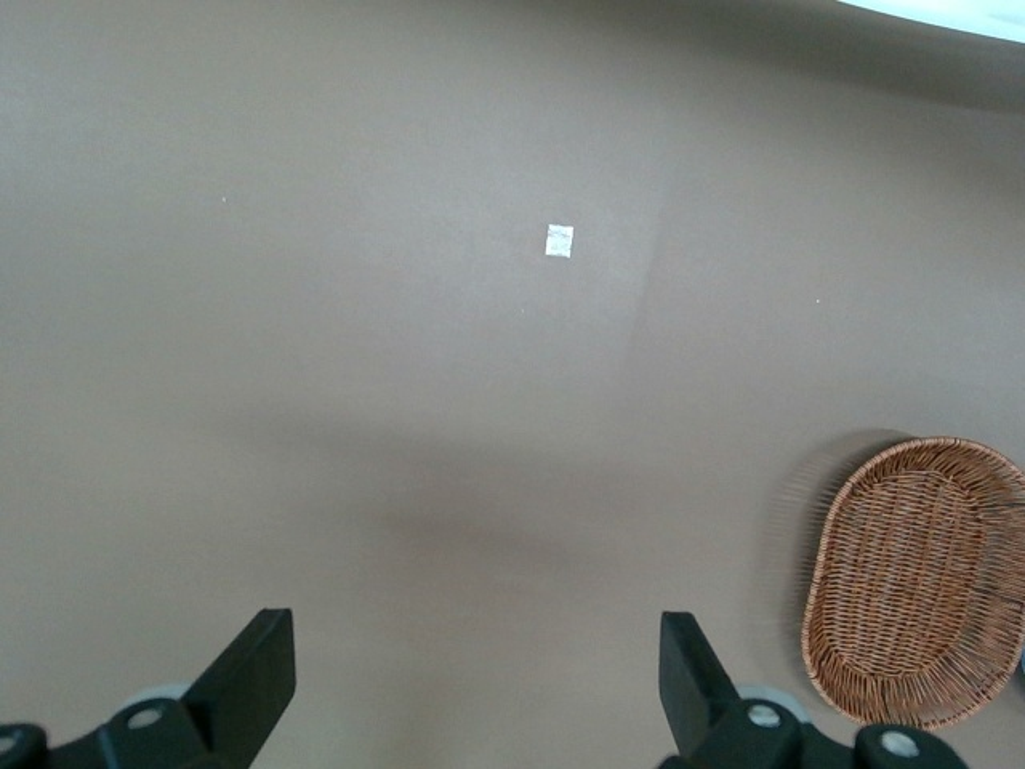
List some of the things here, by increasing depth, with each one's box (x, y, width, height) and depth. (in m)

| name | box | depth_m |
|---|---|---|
| small white paper square | [546, 224, 27, 34] | 0.586 |
| brown wicker basket | [802, 437, 223, 292] | 0.639 |

